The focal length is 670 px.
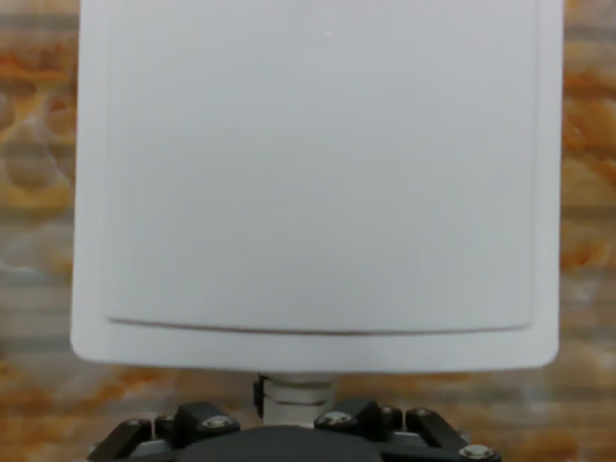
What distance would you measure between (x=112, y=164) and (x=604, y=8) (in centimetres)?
37.6

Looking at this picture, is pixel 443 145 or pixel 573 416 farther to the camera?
pixel 573 416

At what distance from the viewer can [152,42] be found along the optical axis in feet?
0.748

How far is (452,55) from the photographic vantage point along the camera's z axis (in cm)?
23.9

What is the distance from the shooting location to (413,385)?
438 millimetres

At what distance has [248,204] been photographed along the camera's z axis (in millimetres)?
230

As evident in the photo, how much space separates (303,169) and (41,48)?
0.263 m

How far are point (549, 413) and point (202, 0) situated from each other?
35.4 centimetres

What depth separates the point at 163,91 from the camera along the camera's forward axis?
0.228 metres

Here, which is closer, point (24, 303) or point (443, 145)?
point (443, 145)

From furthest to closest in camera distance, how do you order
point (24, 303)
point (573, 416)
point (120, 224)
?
point (573, 416), point (24, 303), point (120, 224)

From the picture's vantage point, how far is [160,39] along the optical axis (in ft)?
0.749

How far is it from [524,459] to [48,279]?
0.326 m

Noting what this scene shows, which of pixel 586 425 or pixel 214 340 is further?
pixel 586 425

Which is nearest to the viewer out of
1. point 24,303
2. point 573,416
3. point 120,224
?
point 120,224

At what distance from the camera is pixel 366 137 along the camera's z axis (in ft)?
0.768

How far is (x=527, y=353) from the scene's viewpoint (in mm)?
240

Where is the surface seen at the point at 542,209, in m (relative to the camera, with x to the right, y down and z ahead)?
(0.082, -0.008, 0.241)

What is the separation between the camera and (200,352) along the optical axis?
0.747 feet

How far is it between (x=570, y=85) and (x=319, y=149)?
0.291 meters

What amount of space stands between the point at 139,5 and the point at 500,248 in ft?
0.490

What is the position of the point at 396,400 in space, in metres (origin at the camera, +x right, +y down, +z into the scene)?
(0.057, 0.109, 0.437)

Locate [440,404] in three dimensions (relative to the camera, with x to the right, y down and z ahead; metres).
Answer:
(0.086, 0.113, 0.440)
